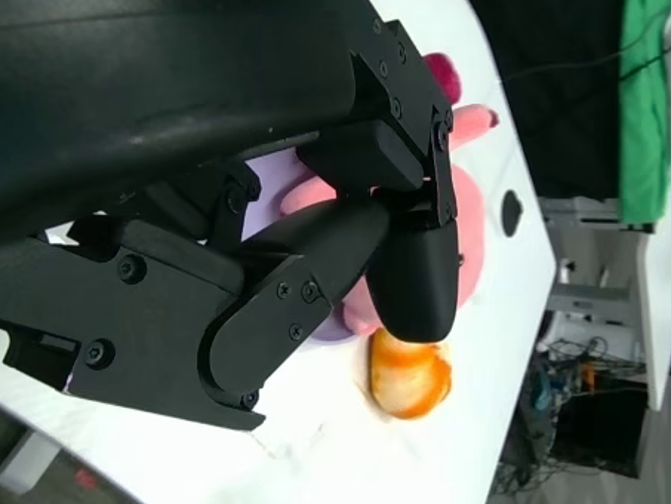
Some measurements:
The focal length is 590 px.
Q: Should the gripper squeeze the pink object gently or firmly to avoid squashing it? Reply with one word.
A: Gently
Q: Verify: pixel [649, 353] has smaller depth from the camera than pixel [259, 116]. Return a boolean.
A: false
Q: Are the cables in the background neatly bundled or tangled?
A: They look tangled.
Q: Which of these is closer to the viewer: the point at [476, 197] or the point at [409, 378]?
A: the point at [476, 197]
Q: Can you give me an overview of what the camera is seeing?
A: A black robotic gripper reaches over a white table, partly hiding a soft-looking pink object and something light purple. A rounded orange and cream item and a dark red item are also on the table. Off to the side, there is black and green fabric, along with a cluttered area of cables.
